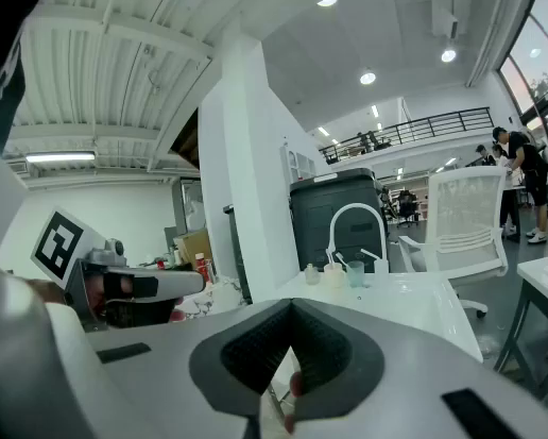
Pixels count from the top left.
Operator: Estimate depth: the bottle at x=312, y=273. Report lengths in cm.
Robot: approx. 73.6 cm
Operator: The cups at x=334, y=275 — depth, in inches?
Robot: approx. 25.5 in
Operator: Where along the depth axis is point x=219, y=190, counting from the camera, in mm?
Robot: approx. 1727 mm
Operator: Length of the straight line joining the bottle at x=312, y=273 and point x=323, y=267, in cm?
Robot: approx. 20.3 cm
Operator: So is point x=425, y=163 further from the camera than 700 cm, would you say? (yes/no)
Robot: no
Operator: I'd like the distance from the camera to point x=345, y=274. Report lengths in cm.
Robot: approx. 63.0 cm
